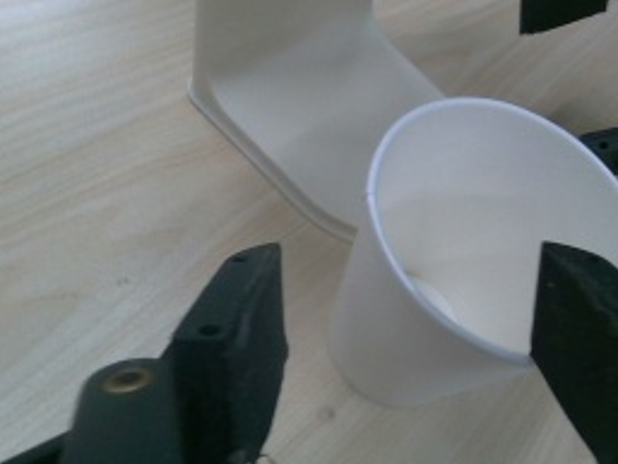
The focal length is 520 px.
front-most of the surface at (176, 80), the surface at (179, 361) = The surface at (179, 361)
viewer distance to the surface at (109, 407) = 6.6 centimeters
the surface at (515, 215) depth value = 17.1 centimeters
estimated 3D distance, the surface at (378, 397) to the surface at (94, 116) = 15.8 centimeters
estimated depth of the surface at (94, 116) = 22.1 centimeters
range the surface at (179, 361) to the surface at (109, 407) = 1.1 centimeters
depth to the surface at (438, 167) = 16.9 centimeters
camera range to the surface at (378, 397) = 18.2 centimeters
